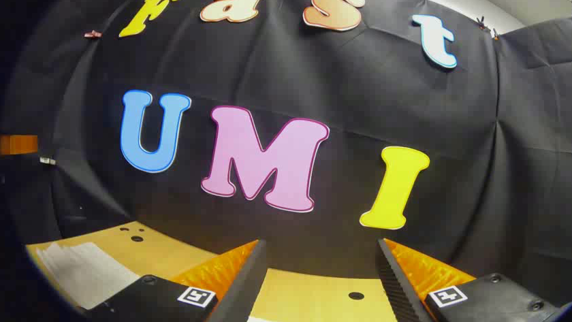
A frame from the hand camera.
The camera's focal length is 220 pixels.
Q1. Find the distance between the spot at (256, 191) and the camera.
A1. 650 mm

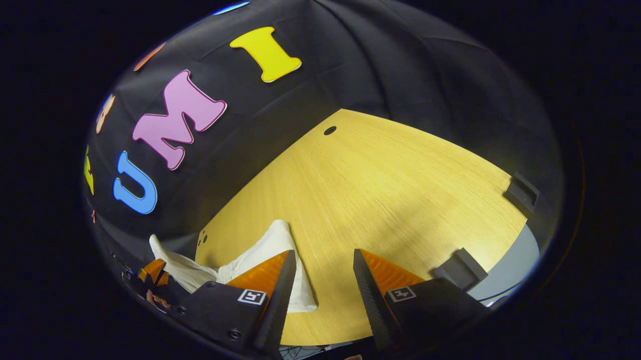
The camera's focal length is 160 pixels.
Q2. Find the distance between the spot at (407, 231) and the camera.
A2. 208 mm

